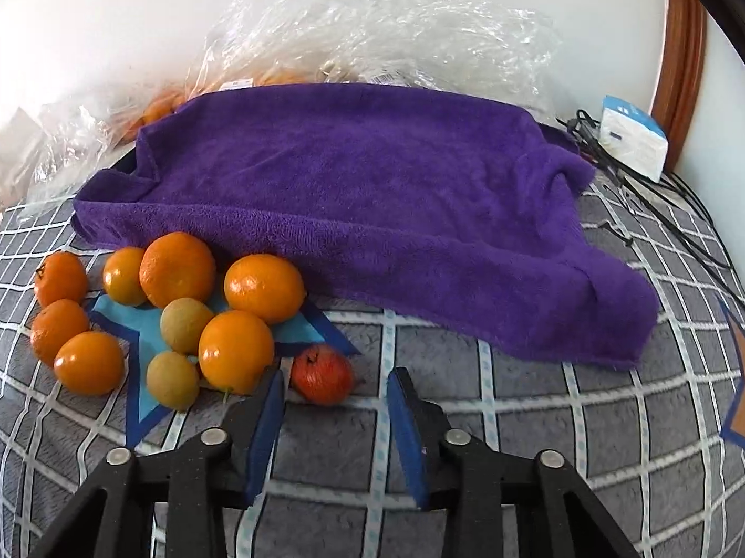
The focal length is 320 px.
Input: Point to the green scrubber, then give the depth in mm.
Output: Not visible.
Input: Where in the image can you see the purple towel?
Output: 382,188
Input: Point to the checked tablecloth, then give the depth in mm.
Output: 513,435, 104 mm
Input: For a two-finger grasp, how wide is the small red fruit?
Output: Approx. 24 mm.
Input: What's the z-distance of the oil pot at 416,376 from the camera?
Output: Oil pot not found.
